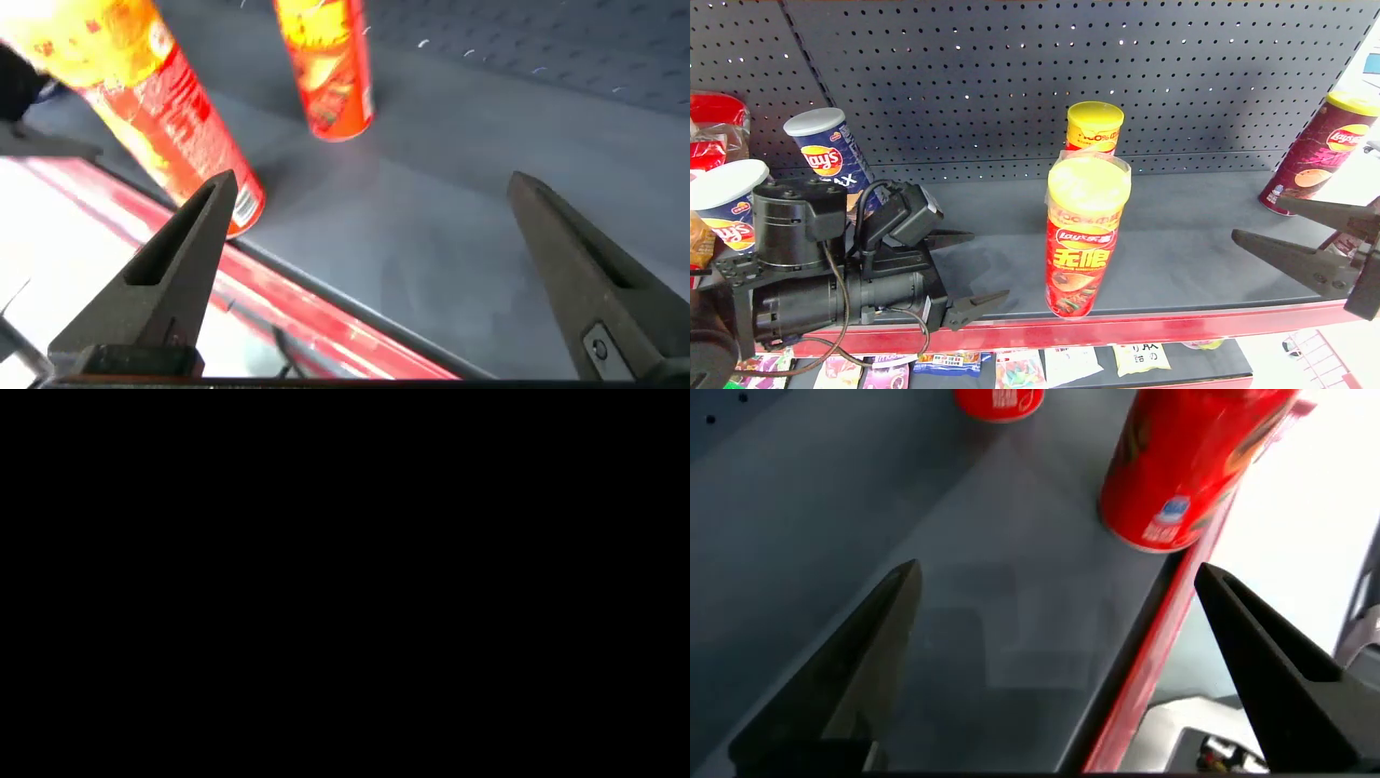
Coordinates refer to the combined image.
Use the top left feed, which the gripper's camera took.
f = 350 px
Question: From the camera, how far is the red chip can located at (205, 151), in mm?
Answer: 236 mm

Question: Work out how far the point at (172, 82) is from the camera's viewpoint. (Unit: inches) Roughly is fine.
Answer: 8 in

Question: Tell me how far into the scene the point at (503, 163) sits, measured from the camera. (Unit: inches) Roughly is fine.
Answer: 13 in

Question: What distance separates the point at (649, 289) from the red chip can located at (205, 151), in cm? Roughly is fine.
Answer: 23 cm

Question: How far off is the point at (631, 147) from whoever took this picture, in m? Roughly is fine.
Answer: 0.33 m

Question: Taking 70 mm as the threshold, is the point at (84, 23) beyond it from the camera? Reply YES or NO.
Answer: YES

